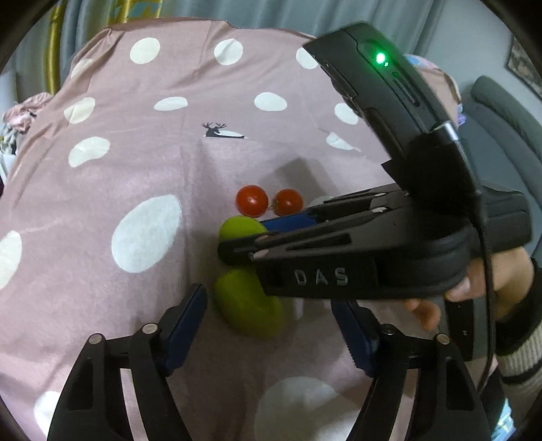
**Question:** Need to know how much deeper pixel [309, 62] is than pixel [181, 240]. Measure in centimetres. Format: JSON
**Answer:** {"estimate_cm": 26.4}

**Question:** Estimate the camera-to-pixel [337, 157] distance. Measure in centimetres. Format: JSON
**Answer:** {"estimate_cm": 25.8}

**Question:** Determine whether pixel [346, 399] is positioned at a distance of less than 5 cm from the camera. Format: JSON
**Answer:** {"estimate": false}

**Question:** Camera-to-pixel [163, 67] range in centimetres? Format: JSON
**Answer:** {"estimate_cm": 29.6}

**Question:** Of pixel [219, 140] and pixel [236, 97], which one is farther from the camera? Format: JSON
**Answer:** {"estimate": "pixel [236, 97]"}

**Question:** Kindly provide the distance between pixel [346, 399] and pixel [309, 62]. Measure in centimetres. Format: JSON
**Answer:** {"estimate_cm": 61.8}

